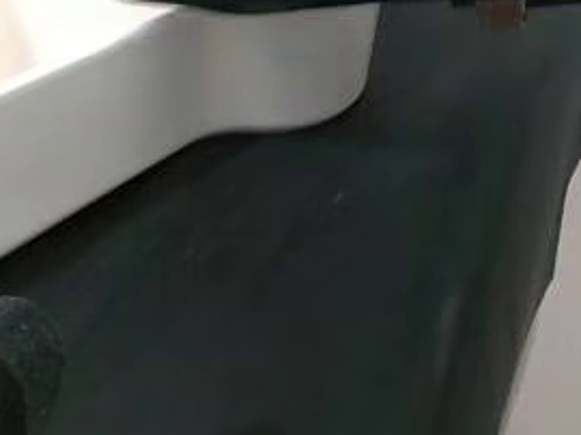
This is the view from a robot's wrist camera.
- farther from lens, the surface at column 203, row 188 or the surface at column 39, row 209: The surface at column 203, row 188.
- which nearer the surface at column 5, row 416 or the surface at column 508, row 248: The surface at column 5, row 416.
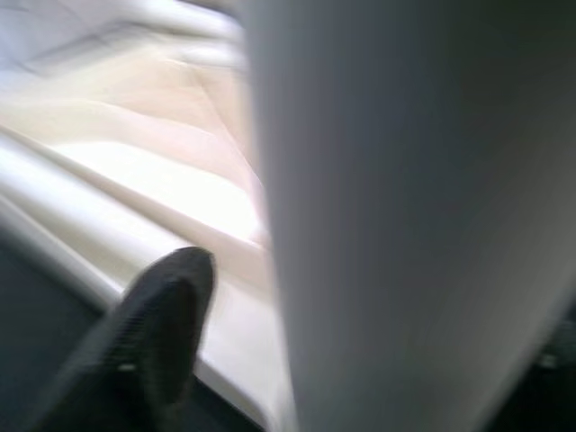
- farther from lens, the surface at column 533, row 42 or the surface at column 165, row 340: The surface at column 165, row 340.
- which nearer the surface at column 463, row 103 or the surface at column 197, row 262: The surface at column 463, row 103.
